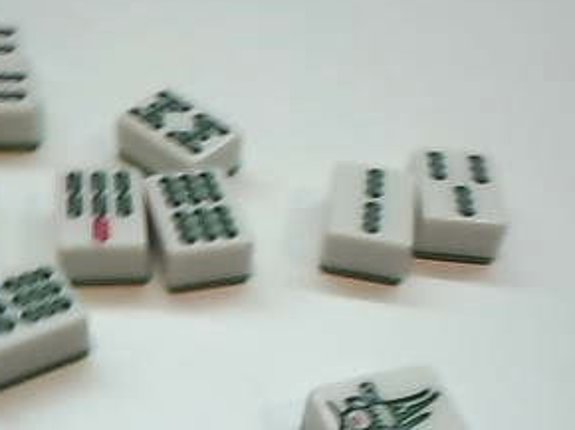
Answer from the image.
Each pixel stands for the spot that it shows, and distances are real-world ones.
the spot at pixel (40, 361) ↔ the spot at pixel (115, 234) distance - 5.4 cm.
the spot at pixel (526, 248) depth estimate - 37.5 cm.
the spot at pixel (88, 234) distance to camera - 31.7 cm.
